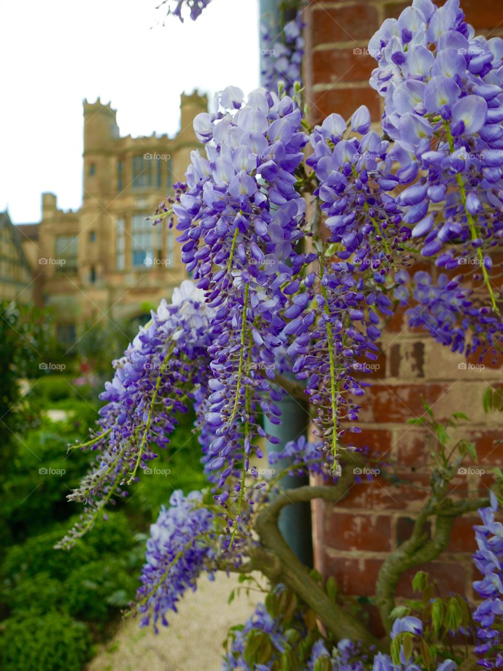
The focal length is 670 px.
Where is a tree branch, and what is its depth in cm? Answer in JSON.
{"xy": [297, 568], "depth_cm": 88.6}
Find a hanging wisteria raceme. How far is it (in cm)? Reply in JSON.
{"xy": [243, 261], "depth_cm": 57.3}
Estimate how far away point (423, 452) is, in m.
0.925
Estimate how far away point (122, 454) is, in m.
0.709
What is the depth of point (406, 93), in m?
0.547
